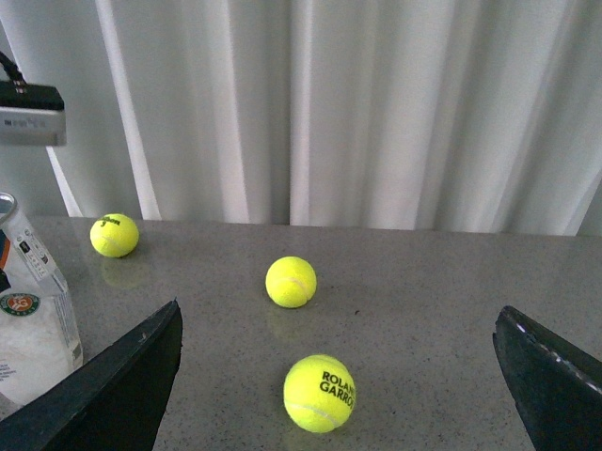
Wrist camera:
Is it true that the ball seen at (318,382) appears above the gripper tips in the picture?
no
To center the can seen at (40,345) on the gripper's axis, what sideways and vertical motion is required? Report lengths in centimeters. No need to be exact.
left by 24 cm and down by 18 cm
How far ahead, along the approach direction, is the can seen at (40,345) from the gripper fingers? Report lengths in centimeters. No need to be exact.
approximately 15 cm
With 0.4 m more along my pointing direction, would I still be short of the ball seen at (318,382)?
no
